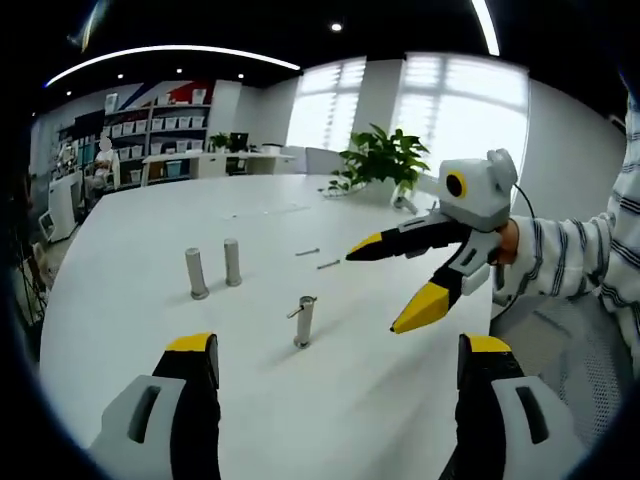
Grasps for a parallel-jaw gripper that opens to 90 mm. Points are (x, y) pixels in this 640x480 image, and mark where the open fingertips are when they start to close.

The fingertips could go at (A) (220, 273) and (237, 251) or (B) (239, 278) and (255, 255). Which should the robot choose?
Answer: A

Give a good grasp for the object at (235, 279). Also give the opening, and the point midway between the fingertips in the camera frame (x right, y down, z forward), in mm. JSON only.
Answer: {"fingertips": [[221, 273], [241, 251]], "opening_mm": 61, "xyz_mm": [-138, 22, 261]}

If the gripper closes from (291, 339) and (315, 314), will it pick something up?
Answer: Yes

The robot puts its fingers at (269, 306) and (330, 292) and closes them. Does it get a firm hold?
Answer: No

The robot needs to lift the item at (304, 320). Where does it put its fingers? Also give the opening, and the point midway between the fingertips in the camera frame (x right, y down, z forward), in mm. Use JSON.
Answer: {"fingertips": [[294, 304], [315, 343]], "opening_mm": 55, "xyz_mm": [-30, 76, 198]}

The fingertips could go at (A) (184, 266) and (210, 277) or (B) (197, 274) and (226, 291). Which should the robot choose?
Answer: A

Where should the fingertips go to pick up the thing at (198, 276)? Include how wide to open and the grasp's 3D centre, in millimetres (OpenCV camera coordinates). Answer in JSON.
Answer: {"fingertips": [[180, 276], [210, 270]], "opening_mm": 42, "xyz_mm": [-172, 35, 221]}

